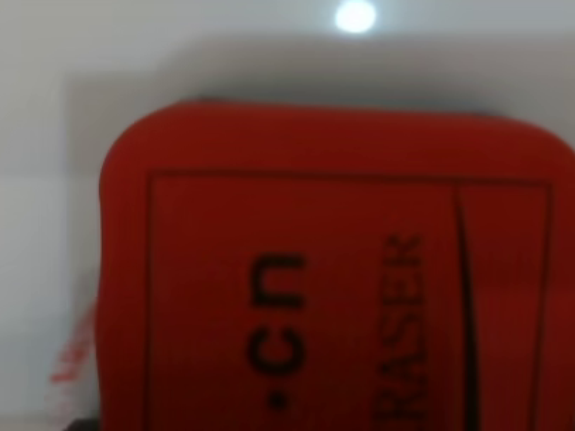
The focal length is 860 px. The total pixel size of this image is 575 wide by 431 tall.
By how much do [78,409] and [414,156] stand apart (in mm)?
56

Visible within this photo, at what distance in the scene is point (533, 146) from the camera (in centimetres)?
8.8

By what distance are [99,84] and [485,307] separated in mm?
51

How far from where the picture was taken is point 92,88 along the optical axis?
10.1cm

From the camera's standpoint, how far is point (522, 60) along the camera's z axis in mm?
100

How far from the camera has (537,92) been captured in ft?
0.33

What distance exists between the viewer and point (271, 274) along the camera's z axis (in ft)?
0.28

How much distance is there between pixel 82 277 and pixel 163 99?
2.5 cm

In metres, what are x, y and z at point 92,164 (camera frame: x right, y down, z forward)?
(-0.023, -0.006, 0.104)

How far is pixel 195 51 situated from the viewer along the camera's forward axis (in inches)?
3.93

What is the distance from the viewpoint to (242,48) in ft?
0.33

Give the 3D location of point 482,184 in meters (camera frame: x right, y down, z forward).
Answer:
(0.020, -0.003, 0.087)

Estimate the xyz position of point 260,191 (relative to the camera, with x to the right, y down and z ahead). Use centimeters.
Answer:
(-0.3, -0.2, 8.6)

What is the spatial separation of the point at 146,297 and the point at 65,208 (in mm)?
24

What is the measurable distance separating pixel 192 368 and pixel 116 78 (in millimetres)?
36

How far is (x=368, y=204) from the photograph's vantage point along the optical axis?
86 mm

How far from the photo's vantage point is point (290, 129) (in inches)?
3.44
